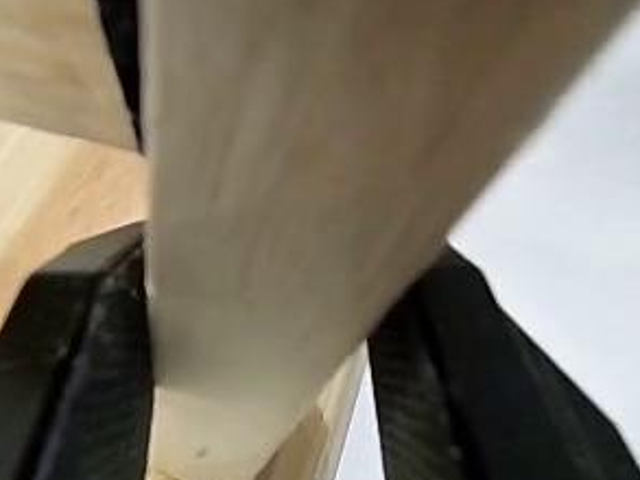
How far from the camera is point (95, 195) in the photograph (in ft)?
0.647

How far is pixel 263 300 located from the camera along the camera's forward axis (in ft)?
0.226

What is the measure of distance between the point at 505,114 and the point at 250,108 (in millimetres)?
20

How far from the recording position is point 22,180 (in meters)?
0.201

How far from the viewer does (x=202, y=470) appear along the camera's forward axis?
134 mm

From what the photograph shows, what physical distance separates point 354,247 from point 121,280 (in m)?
0.028

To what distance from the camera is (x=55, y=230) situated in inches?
7.38

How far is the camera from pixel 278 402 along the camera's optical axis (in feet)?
0.295

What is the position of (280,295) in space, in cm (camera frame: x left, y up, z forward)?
(0.4, -0.6, 6.7)

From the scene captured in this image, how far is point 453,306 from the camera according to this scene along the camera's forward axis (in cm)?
6.8

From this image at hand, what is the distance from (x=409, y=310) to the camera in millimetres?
68

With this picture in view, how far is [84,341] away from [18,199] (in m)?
0.151

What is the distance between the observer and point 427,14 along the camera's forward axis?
0.043 metres

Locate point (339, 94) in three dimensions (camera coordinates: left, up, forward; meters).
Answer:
(-0.001, 0.011, 0.049)

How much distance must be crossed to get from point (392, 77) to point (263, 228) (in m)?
0.019

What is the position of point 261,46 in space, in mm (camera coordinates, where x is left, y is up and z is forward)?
(4, 14, 47)
